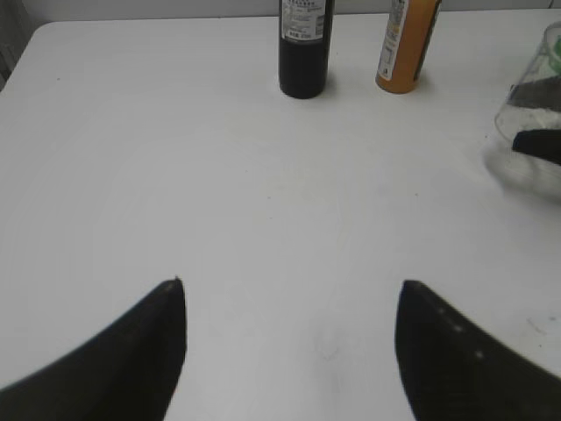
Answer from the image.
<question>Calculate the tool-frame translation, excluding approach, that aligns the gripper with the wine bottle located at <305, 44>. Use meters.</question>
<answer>Right: 0.020 meters / up: 0.065 meters.</answer>
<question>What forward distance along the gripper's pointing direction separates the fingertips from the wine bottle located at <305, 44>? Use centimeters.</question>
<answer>Approx. 39.4 centimeters.</answer>
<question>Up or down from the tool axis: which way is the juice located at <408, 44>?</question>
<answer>Up.</answer>
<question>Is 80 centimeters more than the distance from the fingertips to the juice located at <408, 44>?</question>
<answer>Yes.</answer>
